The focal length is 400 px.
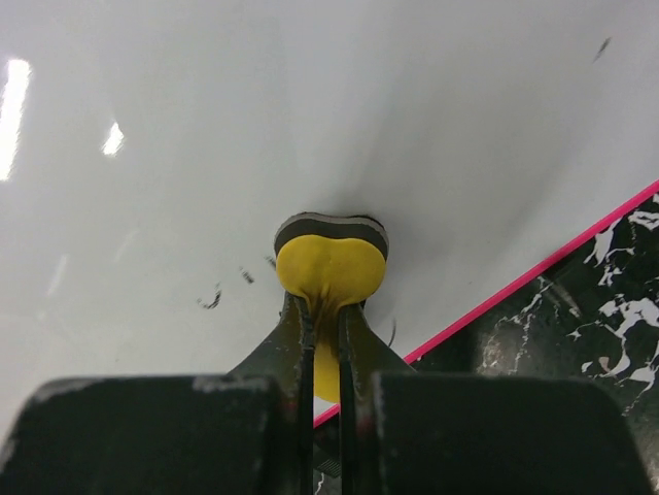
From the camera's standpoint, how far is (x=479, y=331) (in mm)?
212

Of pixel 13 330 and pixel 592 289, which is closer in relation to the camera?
pixel 13 330

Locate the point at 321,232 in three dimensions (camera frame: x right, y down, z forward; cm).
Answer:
(-0.4, -0.6, 12.3)

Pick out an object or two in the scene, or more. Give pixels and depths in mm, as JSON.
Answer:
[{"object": "yellow eraser", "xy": [330, 270], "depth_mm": 125}]

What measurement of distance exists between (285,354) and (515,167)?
0.11 metres

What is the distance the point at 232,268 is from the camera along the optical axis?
0.15 metres

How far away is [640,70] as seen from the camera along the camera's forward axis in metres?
0.13

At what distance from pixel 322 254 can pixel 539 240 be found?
10.0 cm

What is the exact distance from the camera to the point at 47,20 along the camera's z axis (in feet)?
0.35

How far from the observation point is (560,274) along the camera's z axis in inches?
7.98

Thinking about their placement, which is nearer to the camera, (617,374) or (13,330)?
(13,330)

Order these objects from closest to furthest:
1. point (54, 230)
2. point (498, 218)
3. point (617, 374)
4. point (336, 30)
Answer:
point (336, 30)
point (54, 230)
point (498, 218)
point (617, 374)

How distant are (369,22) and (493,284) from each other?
11.9 cm

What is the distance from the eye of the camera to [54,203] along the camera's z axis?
0.429 ft

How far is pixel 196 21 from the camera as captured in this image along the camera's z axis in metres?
0.11

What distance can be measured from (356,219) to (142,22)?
0.08 meters

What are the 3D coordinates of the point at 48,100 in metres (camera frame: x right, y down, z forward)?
(-0.082, -0.043, 0.114)

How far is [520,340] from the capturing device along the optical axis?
0.21 m
